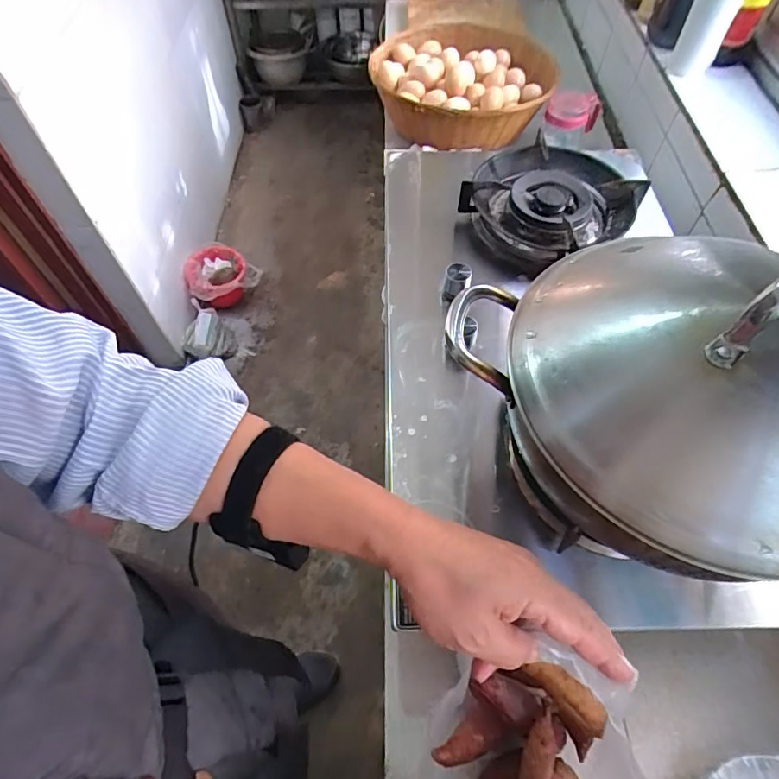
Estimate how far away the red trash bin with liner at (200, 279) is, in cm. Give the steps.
Edges: (216, 244), (216, 309)
Actual size ≈ 23.0 cm
Apparent size = 309 - 244 = 65 px
Focal length ≈ 490 px
Depth = focal length * actual size / apparent size = 490 * 23.0 / 65 = 173.4 cm
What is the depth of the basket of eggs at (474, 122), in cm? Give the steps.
Edges: (369, 76), (557, 76)
Actual size ≈ 37.9 cm
Apparent size = 557 - 369 = 188 px
Depth = focal length * actual size / apparent size = 490 * 37.9 / 188 = 98.8 cm
